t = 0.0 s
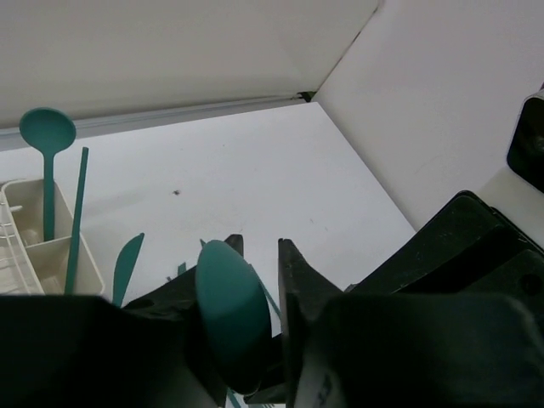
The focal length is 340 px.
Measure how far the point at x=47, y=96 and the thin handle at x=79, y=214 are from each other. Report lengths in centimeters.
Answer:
33.2 cm
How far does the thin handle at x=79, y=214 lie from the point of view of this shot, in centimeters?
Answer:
29.2 cm
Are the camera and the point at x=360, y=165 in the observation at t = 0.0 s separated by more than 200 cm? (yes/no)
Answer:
no
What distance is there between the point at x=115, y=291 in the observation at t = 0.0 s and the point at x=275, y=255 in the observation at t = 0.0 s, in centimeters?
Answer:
36.4 cm
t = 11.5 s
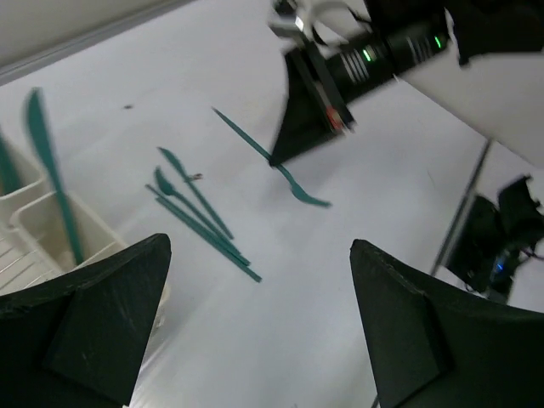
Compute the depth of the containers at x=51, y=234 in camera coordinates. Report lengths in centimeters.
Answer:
27.4 cm
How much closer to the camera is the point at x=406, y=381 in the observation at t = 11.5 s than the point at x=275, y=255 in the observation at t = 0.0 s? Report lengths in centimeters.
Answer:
52.0 cm
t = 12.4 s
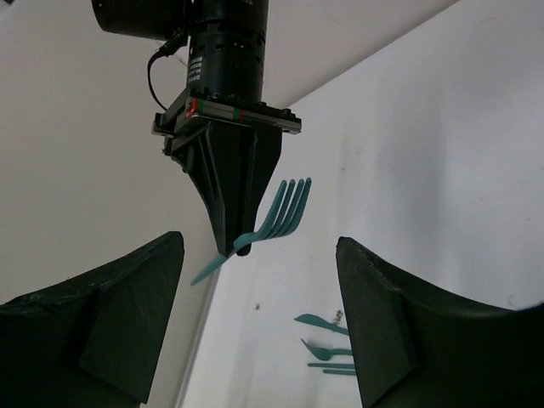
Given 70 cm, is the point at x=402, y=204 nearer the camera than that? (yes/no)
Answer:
yes
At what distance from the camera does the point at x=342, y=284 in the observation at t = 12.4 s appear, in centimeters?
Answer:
14.1 cm
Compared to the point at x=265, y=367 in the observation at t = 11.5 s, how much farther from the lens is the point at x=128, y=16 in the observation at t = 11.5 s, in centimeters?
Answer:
25.8 cm
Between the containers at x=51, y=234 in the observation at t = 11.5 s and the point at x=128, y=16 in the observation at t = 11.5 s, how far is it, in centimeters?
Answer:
57.5 cm
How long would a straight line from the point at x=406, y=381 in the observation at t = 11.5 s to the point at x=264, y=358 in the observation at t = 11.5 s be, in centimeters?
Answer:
35.8 cm
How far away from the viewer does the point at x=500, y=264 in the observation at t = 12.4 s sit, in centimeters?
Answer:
33.1 cm
